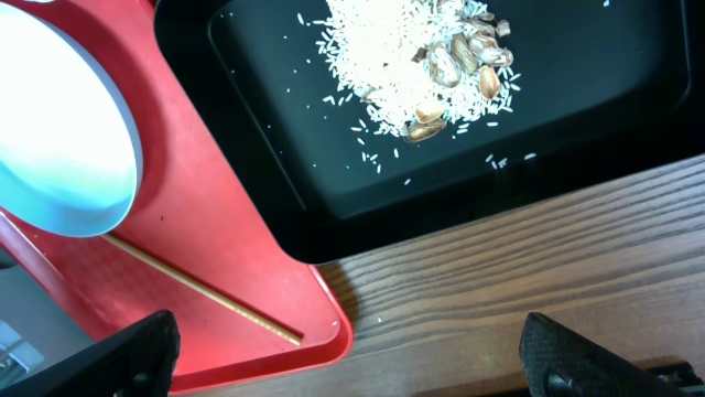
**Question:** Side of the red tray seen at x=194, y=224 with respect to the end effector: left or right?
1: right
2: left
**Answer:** 2: left

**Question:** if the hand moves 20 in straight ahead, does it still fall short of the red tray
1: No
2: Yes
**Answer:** 1: No

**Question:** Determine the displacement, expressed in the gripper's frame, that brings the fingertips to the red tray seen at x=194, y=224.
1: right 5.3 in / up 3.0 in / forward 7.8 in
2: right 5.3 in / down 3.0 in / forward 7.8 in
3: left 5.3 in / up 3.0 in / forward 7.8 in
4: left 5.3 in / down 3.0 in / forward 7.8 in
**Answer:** 4: left 5.3 in / down 3.0 in / forward 7.8 in

